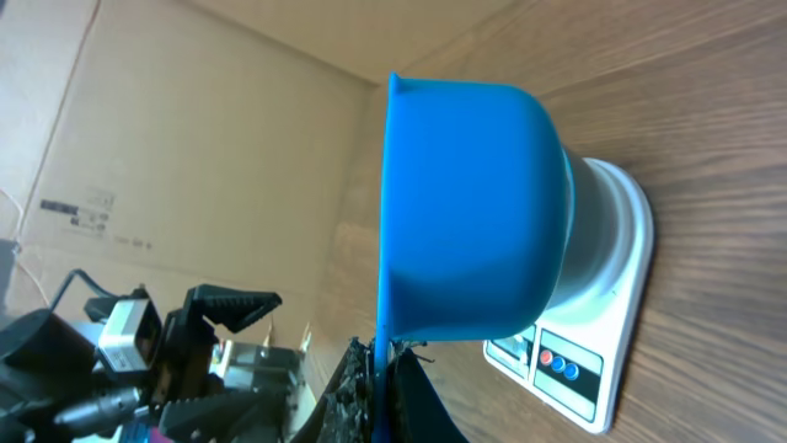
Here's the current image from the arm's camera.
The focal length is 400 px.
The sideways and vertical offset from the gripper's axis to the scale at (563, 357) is 14.7 cm right and 17.7 cm down.
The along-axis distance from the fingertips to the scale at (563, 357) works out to 18.9 cm.
